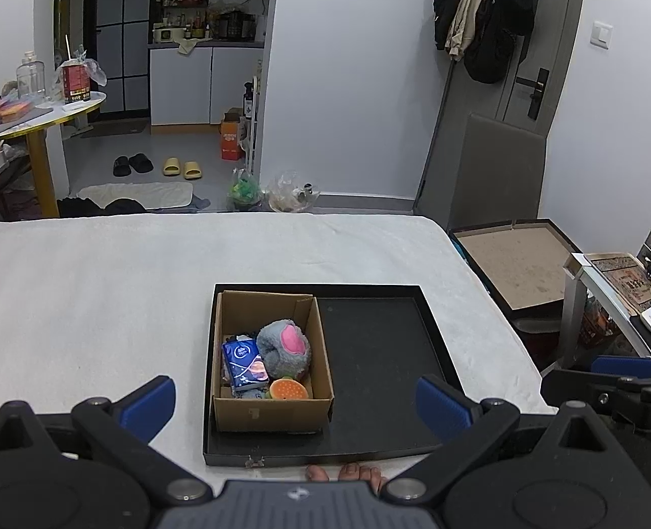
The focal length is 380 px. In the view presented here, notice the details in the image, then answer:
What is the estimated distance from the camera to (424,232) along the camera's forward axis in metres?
0.930

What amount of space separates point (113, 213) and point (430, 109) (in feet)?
4.778

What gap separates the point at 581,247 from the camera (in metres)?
0.940

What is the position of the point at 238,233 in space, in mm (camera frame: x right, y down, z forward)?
(-191, -69, 817)

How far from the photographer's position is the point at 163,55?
6.880 ft

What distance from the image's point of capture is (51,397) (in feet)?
1.347

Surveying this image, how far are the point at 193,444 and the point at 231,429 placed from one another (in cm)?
5.7

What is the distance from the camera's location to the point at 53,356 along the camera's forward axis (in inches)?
18.42

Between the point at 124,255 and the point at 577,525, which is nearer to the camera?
the point at 577,525

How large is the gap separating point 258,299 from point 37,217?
1136mm

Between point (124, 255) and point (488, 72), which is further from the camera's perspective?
point (488, 72)

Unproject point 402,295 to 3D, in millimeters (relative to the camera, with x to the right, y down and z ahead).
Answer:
(143, 57, 695)

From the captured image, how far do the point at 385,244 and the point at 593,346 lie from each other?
0.563 metres

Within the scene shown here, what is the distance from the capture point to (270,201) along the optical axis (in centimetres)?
168.2

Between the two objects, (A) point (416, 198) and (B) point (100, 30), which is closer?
(A) point (416, 198)

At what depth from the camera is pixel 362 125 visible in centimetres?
165.4

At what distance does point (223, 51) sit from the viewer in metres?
2.191

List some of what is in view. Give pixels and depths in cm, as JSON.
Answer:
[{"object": "white bed", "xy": [48, 317], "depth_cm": 52.8}, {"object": "orange round toy", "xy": [287, 388], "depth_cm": 46.1}, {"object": "brown cardboard box", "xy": [271, 413], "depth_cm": 41.0}, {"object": "blue tissue pack", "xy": [244, 363], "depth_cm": 46.9}, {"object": "open flat box", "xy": [518, 266], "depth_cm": 87.2}, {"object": "black tray", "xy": [377, 347], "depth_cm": 59.9}]
